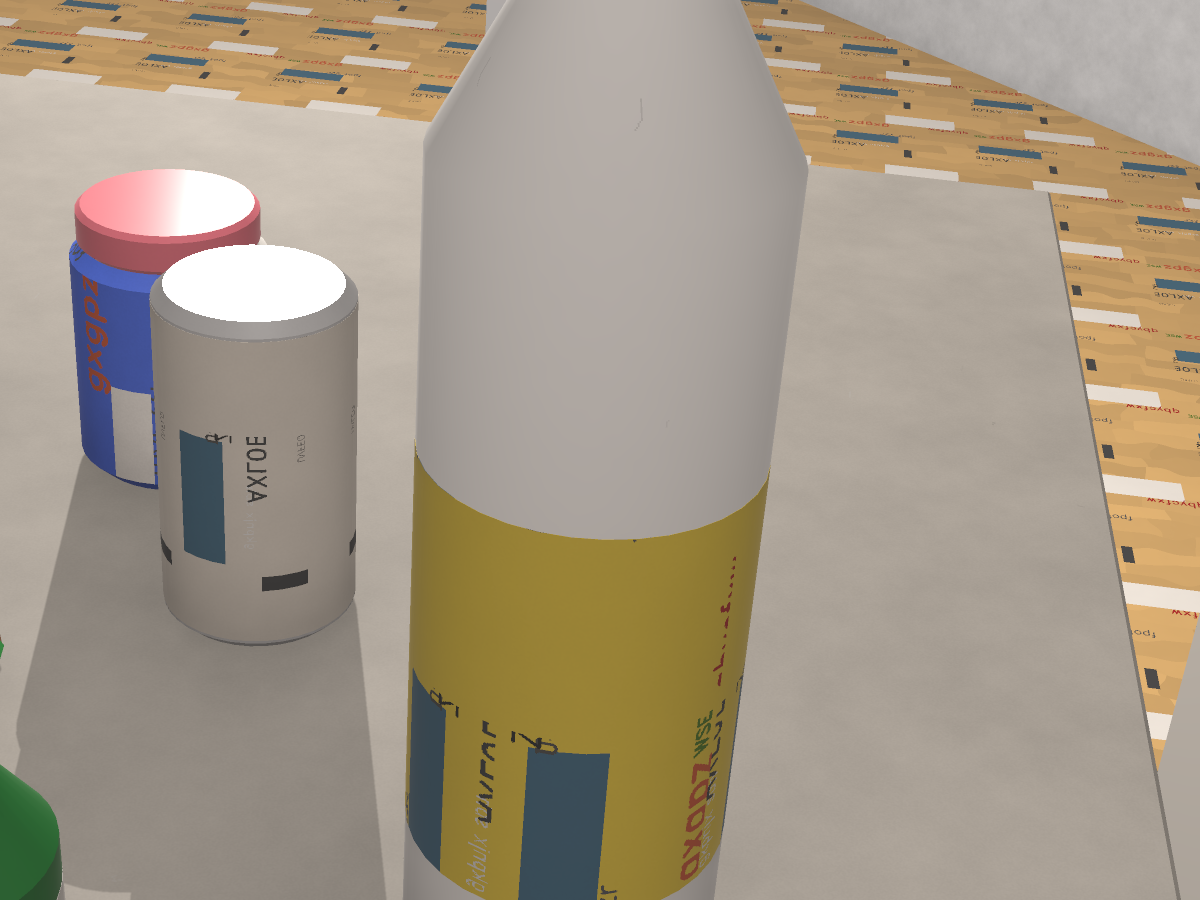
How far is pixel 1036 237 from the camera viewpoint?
3.372ft

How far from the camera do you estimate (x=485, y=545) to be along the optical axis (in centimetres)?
46.3

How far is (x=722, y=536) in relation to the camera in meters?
0.47

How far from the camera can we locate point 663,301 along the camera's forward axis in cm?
42.5

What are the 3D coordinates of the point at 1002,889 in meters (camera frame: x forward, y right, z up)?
(0.590, 0.120, -0.131)

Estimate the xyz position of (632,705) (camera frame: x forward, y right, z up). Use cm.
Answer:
(47.9, 0.8, -6.2)

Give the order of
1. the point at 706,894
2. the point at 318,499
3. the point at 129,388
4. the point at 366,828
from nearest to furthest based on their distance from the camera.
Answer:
the point at 706,894 < the point at 366,828 < the point at 318,499 < the point at 129,388

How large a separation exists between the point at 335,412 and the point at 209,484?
0.152ft

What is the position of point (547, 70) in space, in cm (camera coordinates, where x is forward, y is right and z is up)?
(41.8, -1.1, 8.0)

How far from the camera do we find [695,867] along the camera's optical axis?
1.719 feet

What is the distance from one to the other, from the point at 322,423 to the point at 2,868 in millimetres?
224

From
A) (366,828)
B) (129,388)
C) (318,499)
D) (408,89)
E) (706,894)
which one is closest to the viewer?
(706,894)

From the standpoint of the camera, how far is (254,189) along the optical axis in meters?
1.01

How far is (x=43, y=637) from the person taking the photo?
0.67m

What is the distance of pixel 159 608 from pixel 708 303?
0.32 metres

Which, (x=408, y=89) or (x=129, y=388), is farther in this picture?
(x=408, y=89)

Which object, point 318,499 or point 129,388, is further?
point 129,388

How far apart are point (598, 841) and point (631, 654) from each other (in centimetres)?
5.7

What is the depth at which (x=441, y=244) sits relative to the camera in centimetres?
44.1

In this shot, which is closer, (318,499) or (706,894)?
(706,894)

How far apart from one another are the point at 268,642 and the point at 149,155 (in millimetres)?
452

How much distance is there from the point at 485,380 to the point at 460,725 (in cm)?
9.8

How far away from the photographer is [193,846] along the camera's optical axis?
582 millimetres
